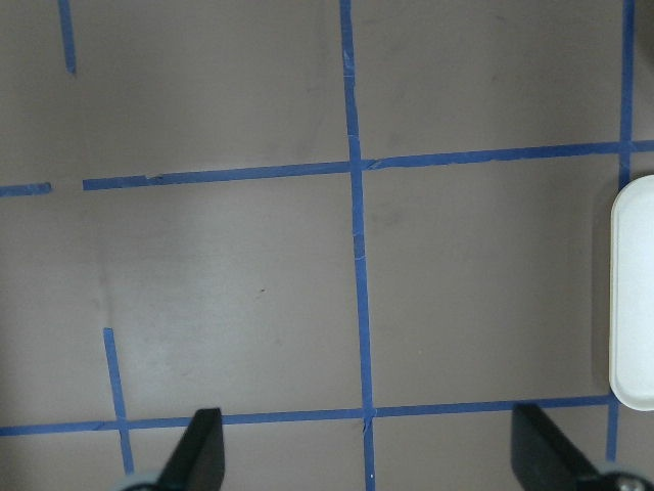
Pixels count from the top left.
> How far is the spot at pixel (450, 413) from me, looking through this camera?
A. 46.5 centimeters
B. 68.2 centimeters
A. 46.5 centimeters
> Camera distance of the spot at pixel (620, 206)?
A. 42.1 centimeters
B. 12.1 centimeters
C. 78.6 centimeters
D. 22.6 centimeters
A. 42.1 centimeters
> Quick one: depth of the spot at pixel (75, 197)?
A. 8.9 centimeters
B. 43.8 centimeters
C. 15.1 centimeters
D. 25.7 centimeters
B. 43.8 centimeters
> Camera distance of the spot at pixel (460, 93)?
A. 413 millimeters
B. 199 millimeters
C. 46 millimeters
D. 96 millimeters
A. 413 millimeters
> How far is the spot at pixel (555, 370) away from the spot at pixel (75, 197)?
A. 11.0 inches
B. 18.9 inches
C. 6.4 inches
B. 18.9 inches
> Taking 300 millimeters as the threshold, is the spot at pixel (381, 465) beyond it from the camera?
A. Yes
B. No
A. Yes
